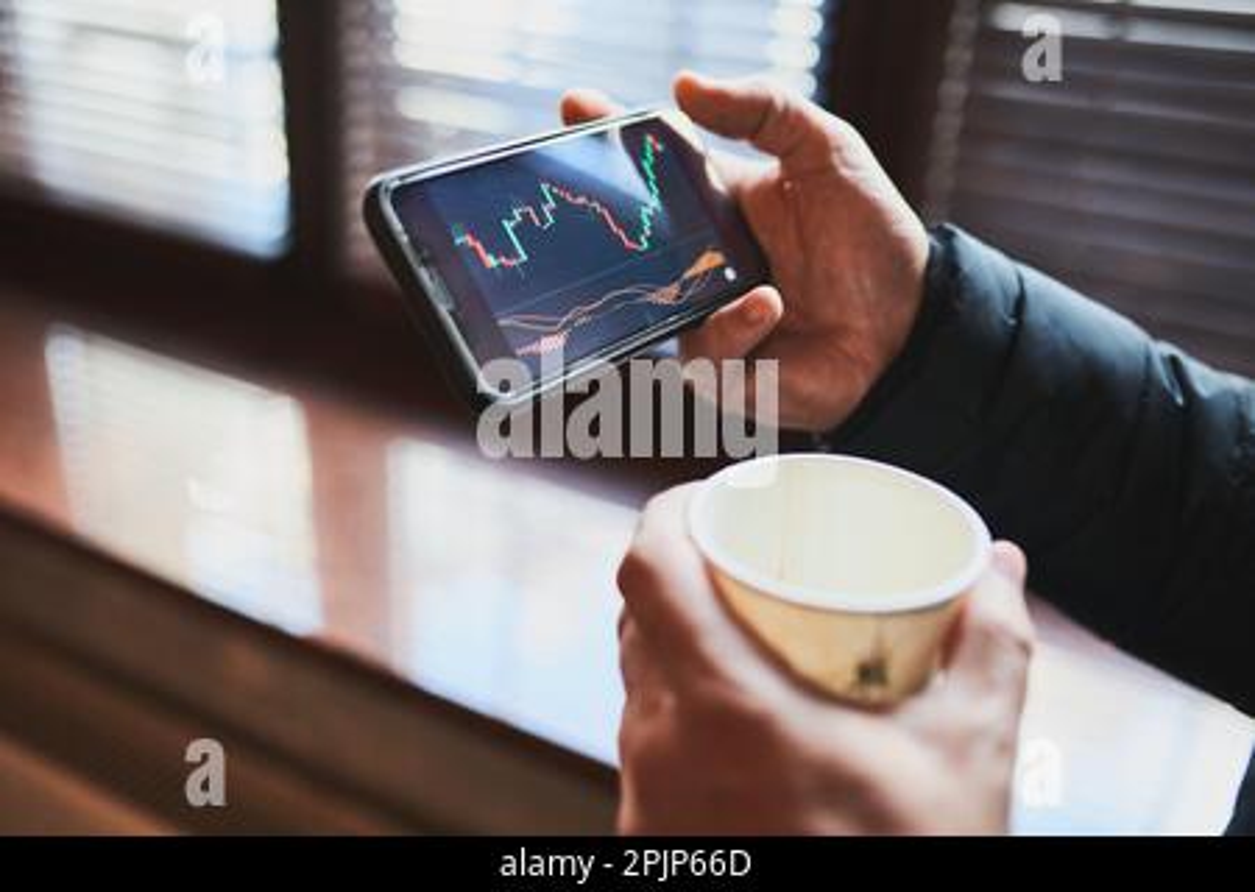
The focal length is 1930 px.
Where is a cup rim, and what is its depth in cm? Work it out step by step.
Pixel: (829, 595)
Edges: (690, 528), (985, 564)
Size in pixels = sqrt((985 - 690)^2 + (564 - 528)^2) = 297 px
Real size ≈ 7.4 cm
Distance = focal length * real size / size in pixels = 1930 * 7.4 / 297 = 48.1 cm
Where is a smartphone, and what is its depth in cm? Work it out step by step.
Pixel: (561, 249)
Edges: (397, 280), (740, 218)
Size in pixels = sqrt((740 - 397)^2 + (280 - 218)^2) = 349 px
Real size ≈ 12.6 cm
Distance = focal length * real size / size in pixels = 1930 * 12.6 / 349 = 69.7 cm
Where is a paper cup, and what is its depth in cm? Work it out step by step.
Pixel: (840, 567)
Edges: (695, 497), (952, 620)
Size in pixels = sqrt((952 - 695)^2 + (620 - 497)^2) = 285 px
Real size ≈ 7.7 cm
Distance = focal length * real size / size in pixels = 1930 * 7.7 / 285 = 52.1 cm
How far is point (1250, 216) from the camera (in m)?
0.85
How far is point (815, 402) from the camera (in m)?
0.75
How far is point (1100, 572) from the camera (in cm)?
71.2
